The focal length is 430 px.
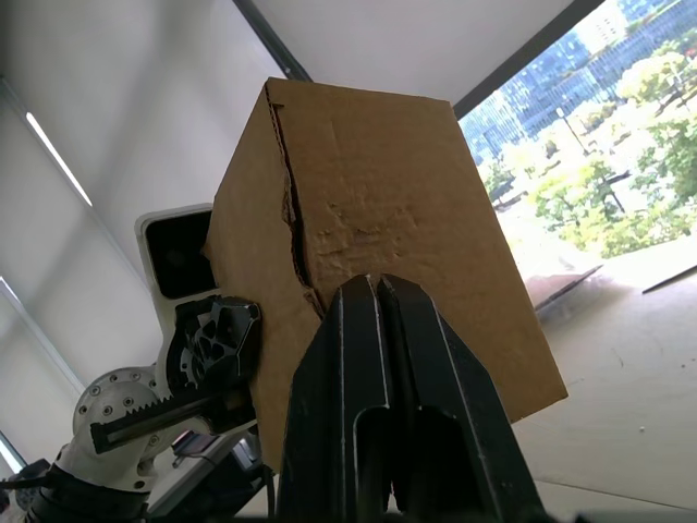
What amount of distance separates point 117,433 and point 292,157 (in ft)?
0.38

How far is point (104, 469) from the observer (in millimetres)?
237

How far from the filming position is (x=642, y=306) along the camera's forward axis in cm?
54.1

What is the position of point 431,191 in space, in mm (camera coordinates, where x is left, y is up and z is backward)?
(-24, 21, -128)

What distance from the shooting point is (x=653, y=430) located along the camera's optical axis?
33.2 cm

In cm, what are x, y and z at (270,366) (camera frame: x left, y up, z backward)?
(2.6, -3.3, -13.6)

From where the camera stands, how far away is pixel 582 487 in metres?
0.32

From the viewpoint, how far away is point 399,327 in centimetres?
7.4

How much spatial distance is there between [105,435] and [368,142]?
0.13m

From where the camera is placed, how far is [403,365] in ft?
0.22

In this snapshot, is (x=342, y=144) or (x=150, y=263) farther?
(x=150, y=263)

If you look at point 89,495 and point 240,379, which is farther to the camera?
point 89,495

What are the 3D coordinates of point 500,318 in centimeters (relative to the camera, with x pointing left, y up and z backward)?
(-4.3, -1.6, -12.2)

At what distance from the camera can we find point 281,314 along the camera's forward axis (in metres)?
0.12

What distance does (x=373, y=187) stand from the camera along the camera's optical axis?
0.391ft

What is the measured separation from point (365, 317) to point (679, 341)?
19.01 inches

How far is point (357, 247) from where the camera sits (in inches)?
4.34

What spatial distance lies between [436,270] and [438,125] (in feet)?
0.17

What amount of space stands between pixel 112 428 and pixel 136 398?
0.11m

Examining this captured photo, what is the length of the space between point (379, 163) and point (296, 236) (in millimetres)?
34

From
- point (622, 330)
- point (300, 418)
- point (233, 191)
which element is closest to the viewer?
point (300, 418)

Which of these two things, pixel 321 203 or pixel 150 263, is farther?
pixel 150 263

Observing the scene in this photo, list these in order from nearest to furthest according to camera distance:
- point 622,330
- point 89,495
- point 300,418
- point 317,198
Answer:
1. point 300,418
2. point 317,198
3. point 89,495
4. point 622,330
